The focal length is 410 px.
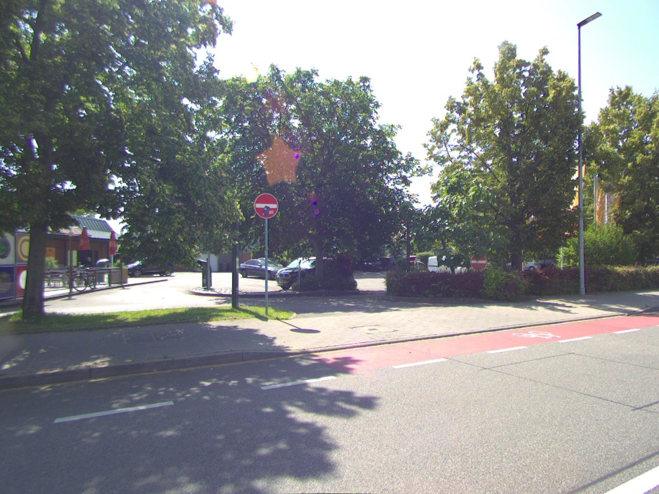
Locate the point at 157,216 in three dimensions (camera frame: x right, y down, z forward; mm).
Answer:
(-3201, -548, 7583)

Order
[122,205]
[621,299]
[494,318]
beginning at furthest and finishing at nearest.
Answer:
[621,299] > [494,318] > [122,205]

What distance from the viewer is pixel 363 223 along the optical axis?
18867 mm

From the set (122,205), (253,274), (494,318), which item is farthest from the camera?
(253,274)

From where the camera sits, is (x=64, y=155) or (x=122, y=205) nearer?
(x=122, y=205)

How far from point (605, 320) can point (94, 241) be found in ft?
144

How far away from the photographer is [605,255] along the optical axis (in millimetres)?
20557

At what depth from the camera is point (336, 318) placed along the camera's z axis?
9.57m

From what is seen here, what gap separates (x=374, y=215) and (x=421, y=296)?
18.2 feet

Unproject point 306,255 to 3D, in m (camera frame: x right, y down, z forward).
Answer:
(-1.28, 0.43, 22.85)

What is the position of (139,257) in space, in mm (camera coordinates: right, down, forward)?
(-4175, 234, 8971)

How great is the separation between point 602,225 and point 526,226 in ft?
27.2

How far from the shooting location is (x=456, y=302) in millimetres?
12641

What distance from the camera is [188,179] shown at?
7977 mm

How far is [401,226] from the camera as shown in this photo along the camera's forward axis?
19.2 m

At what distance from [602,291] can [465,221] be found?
581 cm

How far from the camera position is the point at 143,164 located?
732 centimetres

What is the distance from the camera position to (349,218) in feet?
58.2

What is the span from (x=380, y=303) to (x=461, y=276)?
3.14 metres

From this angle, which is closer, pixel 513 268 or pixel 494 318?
pixel 494 318

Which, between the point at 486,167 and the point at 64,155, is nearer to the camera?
the point at 64,155

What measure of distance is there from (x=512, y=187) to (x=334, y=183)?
7633mm

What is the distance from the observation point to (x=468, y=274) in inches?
549
